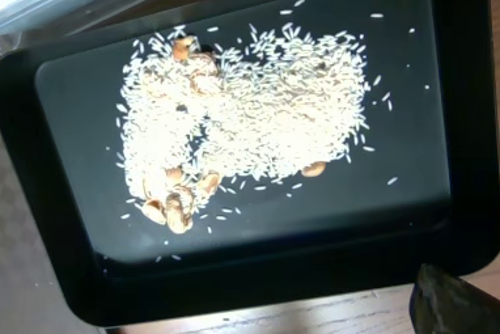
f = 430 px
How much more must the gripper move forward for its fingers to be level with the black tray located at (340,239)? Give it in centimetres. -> 16.7
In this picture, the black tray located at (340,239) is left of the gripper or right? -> right
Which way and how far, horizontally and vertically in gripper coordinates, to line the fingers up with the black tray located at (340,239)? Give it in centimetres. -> right by 9.8, then down by 10.9
